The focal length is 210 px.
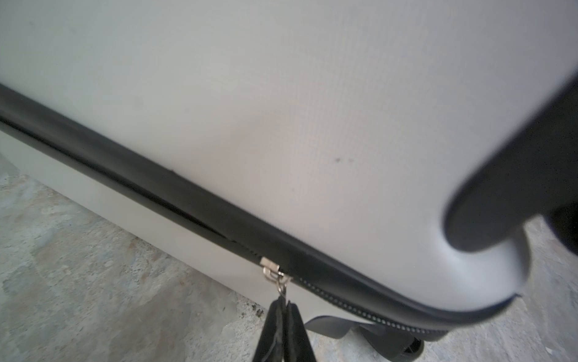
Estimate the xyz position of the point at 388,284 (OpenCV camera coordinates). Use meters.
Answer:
(0.036, 0.036, 0.076)

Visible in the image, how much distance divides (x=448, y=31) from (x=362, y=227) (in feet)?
0.153

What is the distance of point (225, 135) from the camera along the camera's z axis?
0.200ft

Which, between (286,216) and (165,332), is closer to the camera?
(286,216)

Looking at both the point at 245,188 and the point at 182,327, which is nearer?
the point at 245,188

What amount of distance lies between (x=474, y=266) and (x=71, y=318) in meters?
0.230

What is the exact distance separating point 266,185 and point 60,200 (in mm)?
241

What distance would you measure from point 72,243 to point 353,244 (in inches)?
8.94

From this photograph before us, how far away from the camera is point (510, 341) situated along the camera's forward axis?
21.1 cm

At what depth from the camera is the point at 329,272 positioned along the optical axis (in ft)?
0.249

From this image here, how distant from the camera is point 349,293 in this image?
77 mm

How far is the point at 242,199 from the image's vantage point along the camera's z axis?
72 millimetres

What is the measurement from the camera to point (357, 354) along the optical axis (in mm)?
164

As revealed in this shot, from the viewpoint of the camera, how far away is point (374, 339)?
158 millimetres

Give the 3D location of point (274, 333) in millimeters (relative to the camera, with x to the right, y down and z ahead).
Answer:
(-5, 48, 67)

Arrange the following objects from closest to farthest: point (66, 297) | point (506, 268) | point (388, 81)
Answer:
point (388, 81) → point (506, 268) → point (66, 297)

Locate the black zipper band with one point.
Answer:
(154,185)

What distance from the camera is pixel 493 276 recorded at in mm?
68
